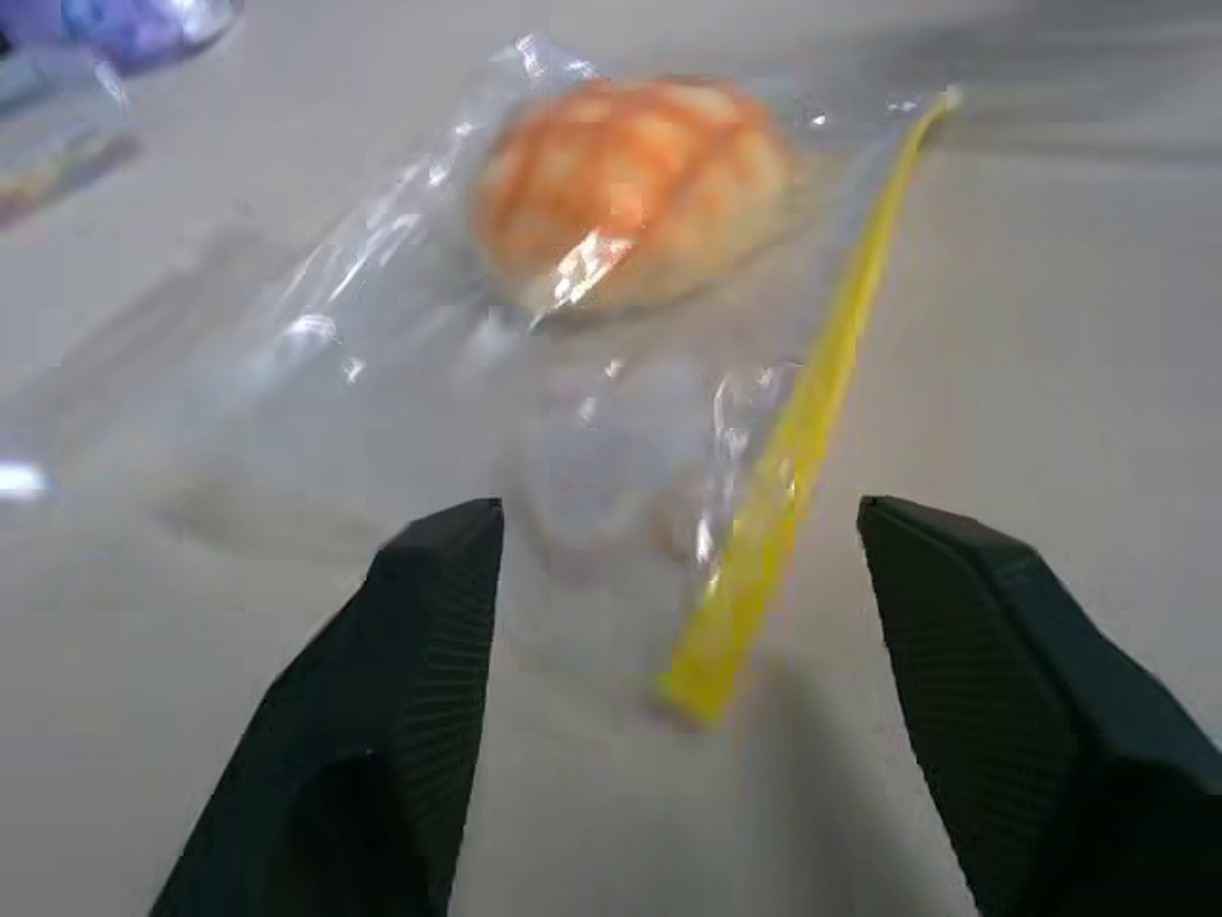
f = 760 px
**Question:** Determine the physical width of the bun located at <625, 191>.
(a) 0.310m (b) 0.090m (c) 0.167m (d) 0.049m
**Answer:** (b) 0.090m

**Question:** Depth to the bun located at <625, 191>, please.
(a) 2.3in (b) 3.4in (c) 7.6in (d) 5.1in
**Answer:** (c) 7.6in

